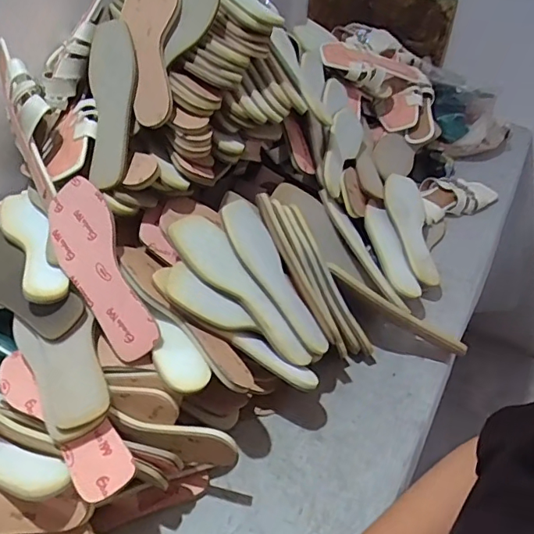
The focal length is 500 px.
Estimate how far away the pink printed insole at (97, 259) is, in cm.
60.2
